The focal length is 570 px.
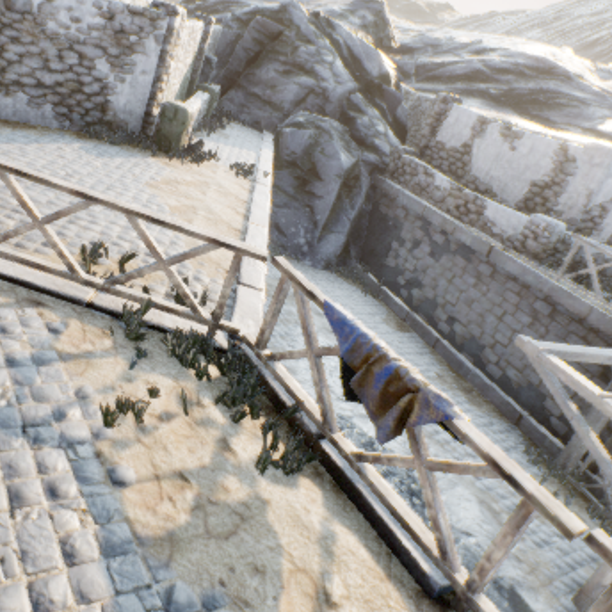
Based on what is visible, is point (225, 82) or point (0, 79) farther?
point (225, 82)

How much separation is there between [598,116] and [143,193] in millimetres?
26130

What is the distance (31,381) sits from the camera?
4667mm

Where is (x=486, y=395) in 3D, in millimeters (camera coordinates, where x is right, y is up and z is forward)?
(4380, -2179, 15756)

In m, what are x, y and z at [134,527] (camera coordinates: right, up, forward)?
(-1.20, -1.51, 3.90)

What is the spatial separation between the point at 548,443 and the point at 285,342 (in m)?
6.23

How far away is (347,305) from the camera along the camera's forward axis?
18.0m

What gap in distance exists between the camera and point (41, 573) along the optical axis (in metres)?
3.33

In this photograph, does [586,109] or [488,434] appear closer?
[488,434]

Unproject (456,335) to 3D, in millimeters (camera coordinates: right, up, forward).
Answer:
(4005, -724, 17037)

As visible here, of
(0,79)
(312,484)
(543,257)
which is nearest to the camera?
(312,484)

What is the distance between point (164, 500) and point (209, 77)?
760 inches

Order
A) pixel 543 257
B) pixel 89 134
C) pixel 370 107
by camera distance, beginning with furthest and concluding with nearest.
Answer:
pixel 370 107 > pixel 543 257 > pixel 89 134

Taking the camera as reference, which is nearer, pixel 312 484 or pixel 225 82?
pixel 312 484

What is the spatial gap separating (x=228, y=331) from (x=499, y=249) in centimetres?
1171

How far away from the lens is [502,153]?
1811 centimetres

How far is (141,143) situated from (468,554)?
1065 cm

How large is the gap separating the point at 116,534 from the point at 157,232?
566 cm

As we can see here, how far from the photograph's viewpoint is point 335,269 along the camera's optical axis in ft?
65.5

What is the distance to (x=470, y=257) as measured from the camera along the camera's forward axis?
17.3 metres

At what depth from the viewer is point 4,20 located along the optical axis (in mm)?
10105

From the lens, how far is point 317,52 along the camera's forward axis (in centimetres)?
2106

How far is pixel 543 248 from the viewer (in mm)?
15783
